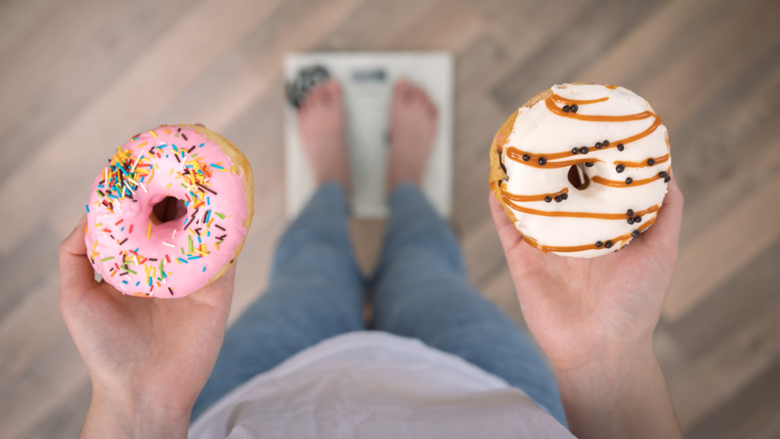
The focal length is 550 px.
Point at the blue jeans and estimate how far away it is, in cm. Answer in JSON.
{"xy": [398, 297], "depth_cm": 73.4}
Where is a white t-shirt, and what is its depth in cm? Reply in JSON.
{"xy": [377, 397], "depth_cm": 51.6}
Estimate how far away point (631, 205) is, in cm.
49.0
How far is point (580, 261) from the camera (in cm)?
51.6
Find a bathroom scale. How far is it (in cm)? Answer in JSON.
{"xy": [370, 121], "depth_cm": 104.0}
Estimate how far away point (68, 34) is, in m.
0.97
